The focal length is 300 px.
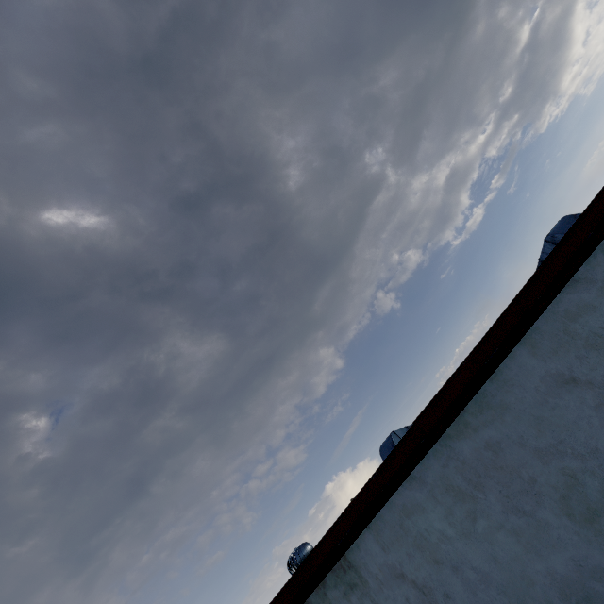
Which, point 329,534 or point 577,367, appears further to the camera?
point 329,534

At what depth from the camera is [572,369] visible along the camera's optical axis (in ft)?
8.86

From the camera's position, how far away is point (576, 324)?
2.76m

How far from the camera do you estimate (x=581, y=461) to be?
253 centimetres

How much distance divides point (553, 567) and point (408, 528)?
1161 millimetres

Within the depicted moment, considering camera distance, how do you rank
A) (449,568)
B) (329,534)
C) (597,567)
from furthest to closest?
1. (329,534)
2. (449,568)
3. (597,567)

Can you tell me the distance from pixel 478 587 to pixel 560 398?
184 centimetres

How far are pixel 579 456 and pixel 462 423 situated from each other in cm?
88

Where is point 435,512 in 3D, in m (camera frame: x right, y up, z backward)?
(1.32, -2.09, -3.00)

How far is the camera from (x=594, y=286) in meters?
2.75

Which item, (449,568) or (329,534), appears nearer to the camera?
(449,568)

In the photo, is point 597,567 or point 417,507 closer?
point 597,567

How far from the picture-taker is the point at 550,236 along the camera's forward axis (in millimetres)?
5277

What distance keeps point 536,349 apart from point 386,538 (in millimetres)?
2451

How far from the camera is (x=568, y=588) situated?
241 cm

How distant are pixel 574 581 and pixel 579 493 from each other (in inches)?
26.2

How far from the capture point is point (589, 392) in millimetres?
2607

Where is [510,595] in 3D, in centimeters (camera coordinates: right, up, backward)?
(178, -250, -258)

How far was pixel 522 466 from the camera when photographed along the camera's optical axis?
8.95ft

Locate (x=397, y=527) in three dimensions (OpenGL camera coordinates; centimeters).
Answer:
(100, -234, -314)

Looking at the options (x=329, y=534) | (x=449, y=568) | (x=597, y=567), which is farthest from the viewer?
(x=329, y=534)

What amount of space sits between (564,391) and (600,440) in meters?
0.42

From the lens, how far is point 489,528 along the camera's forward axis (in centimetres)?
275
